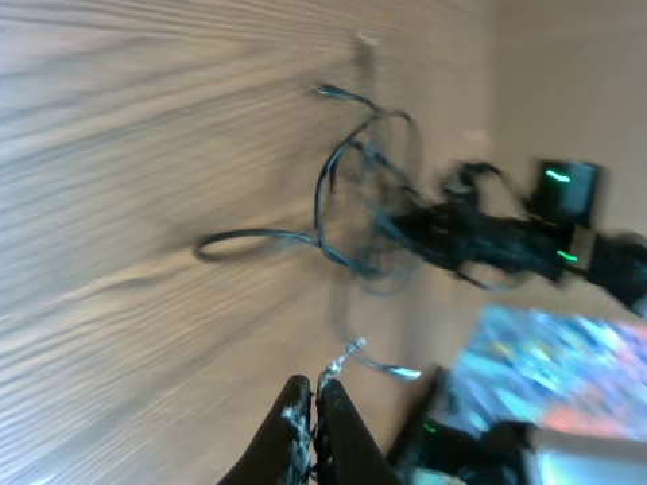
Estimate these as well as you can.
How far away does point (243, 447) sit from the point where this was shot?
Options: 22.3 cm | 32.9 cm | 15.2 cm
Answer: 32.9 cm
Roughly how far is point (243, 447) from point (128, 92) in the actual scene?
Options: 25.8 cm | 41.2 cm
Answer: 25.8 cm
Need depth of point (128, 92) from the camera.
Options: 9.6 cm | 22.8 cm | 14.8 cm | 6.2 cm
Answer: 22.8 cm
Find the distance between point (349, 344) and the camera.
Options: 97.3 cm | 46.0 cm
Answer: 46.0 cm
So how far away from us is point (378, 181) in this picture?
Options: 22.3 cm | 48.7 cm
Answer: 48.7 cm
Does point (572, 333) lie beyond 200 cm of the camera?
Options: Yes | No
Answer: No
I want to know how far point (244, 435) is from the camera.
Options: 32.8 cm | 22.1 cm
Answer: 32.8 cm
Distance, point (244, 435) to point (572, 333)?
Options: 98.5 cm | 52.0 cm
Answer: 98.5 cm
